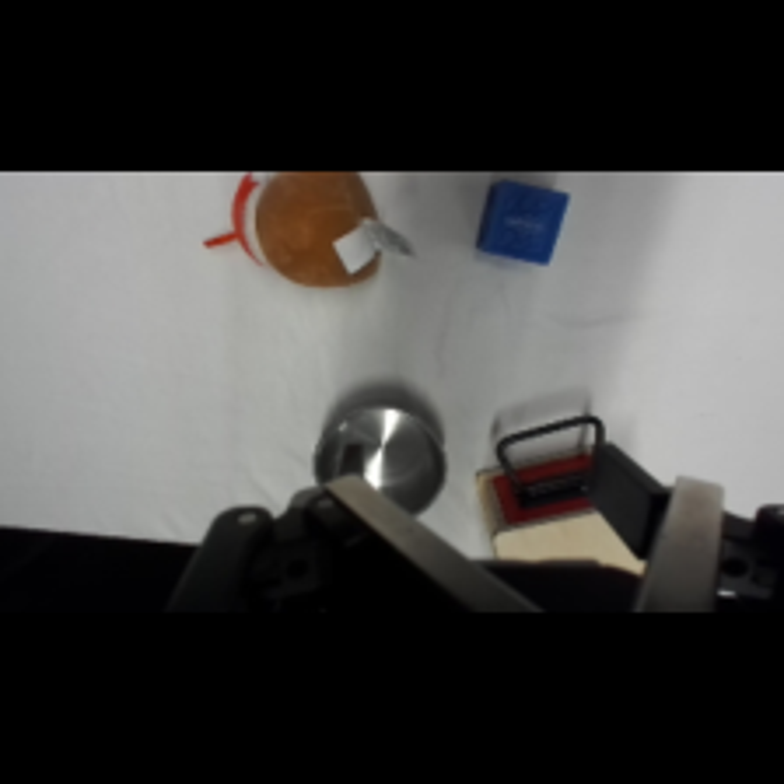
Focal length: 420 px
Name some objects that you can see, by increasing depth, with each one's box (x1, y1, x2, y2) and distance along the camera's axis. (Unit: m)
- brown round lid: [256, 172, 378, 287], 0.320 m
- blue box: [480, 182, 570, 266], 0.337 m
- light wooden board: [494, 514, 644, 574], 0.405 m
- shiny metal bowl: [315, 406, 448, 514], 0.453 m

